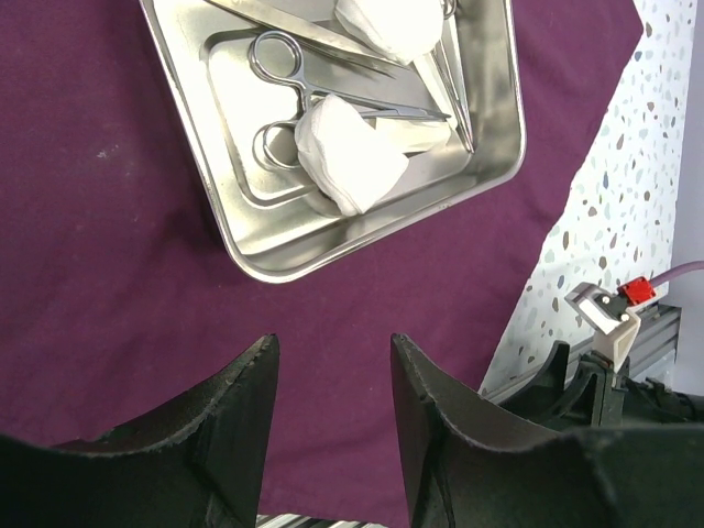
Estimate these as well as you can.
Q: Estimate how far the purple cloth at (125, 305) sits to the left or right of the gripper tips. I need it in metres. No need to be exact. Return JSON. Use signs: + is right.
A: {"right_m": -0.11}
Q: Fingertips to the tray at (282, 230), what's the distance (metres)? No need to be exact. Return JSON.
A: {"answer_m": 0.12}
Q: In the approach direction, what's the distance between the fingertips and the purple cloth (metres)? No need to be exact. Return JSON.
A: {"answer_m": 0.05}
